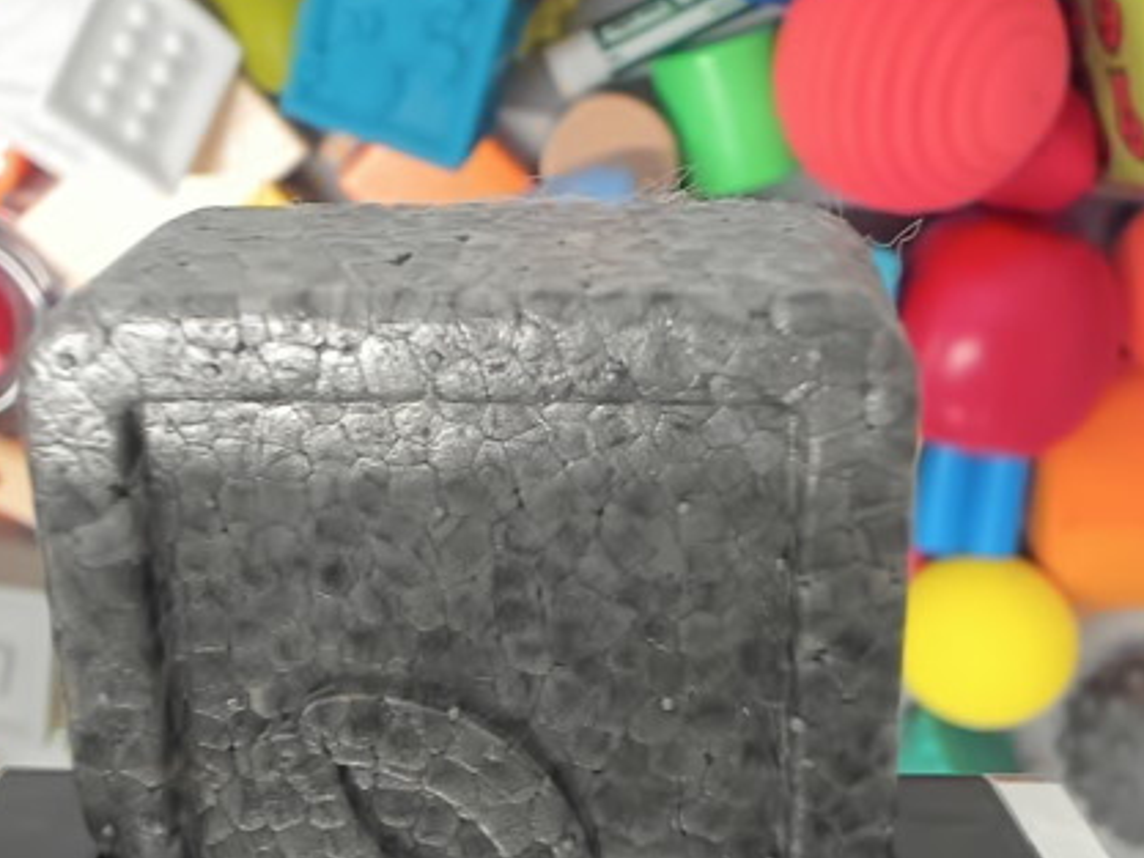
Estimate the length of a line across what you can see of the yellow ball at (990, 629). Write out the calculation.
Physical size ≈ 6.0 cm
Edges: (990, 560), (990, 730)
Size in the image = 730 - 560 = 170 px
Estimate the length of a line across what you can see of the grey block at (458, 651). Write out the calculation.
Physical size ≈ 5.2 cm
Edges: (58, 651), (895, 651)
Size in the image = 895 - 58 = 837 px
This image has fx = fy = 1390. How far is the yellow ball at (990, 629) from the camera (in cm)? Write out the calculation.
Depth = focal length · physical size / size in the image = 1390 · 6.0 / 170 = 49.1 cm
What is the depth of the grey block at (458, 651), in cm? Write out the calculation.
Depth = focal length · physical size / size in the image = 1390 · 5.2 / 837 = 8.6 cm
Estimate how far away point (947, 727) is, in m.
0.502
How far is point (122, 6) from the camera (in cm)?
40.0
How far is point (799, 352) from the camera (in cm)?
7.7
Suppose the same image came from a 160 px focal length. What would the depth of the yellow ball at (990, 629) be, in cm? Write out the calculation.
Depth = focal length · physical size / size in the image = 160 · 6.0 / 170 = 5.6 cm
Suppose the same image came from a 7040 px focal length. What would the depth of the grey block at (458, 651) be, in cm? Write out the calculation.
Depth = focal length · physical size / size in the image = 7040 · 5.2 / 837 = 43.7 cm
